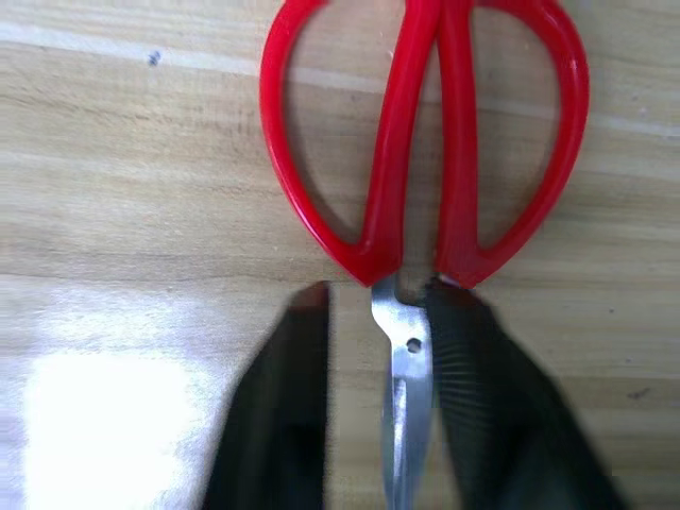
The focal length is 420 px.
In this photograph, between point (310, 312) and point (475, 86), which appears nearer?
point (310, 312)

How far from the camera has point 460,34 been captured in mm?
116

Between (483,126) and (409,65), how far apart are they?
1.20 inches

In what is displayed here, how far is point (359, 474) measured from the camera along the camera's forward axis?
0.134 m

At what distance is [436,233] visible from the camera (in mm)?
128

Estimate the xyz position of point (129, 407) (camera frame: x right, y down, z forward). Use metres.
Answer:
(-0.061, 0.044, 0.122)

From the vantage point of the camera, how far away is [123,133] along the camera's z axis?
11.3 centimetres

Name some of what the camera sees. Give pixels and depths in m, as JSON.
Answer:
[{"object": "table", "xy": [96, 415], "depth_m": 0.120}]

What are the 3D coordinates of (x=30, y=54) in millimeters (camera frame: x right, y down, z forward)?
(-80, -52, 107)

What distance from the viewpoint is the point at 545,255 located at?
13.5 centimetres

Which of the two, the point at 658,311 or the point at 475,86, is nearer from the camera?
the point at 475,86

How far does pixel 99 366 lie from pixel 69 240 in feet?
0.119

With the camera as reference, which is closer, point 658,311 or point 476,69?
point 476,69

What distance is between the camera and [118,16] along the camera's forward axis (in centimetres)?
10.9

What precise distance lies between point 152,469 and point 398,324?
0.086m

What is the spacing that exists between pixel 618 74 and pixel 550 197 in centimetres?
4.8

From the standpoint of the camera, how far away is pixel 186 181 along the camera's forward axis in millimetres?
116

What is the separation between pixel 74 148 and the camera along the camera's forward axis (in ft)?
0.365
